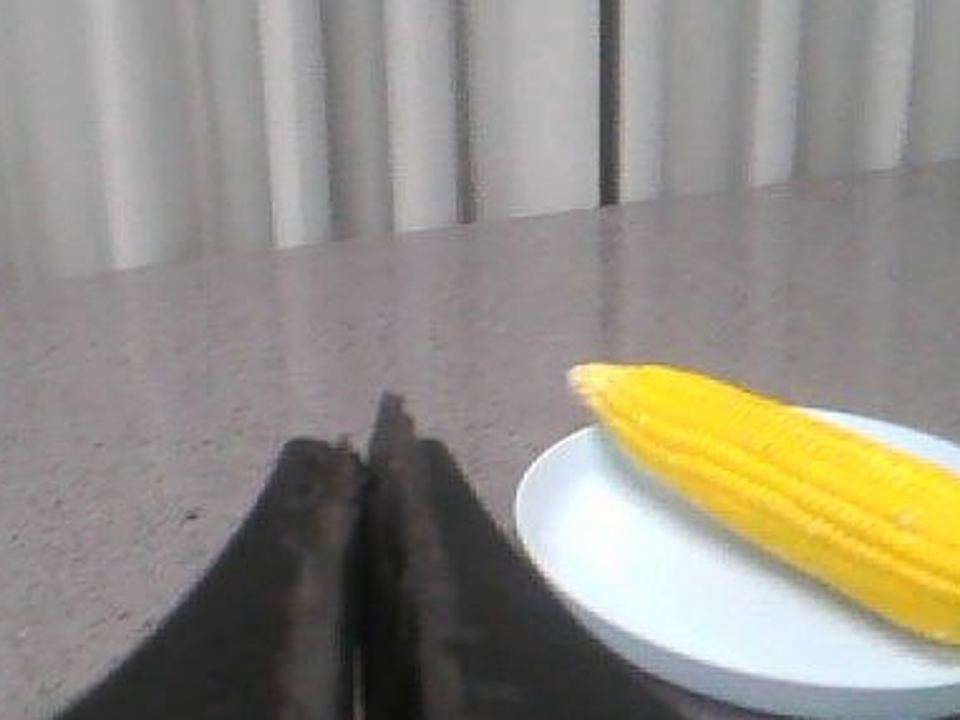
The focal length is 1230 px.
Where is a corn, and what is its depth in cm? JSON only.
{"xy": [918, 542], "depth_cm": 36.8}
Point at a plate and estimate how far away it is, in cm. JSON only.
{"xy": [684, 597], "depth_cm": 40.6}
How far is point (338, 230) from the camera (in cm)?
86.0
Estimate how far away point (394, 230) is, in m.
0.871
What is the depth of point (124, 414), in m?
0.576
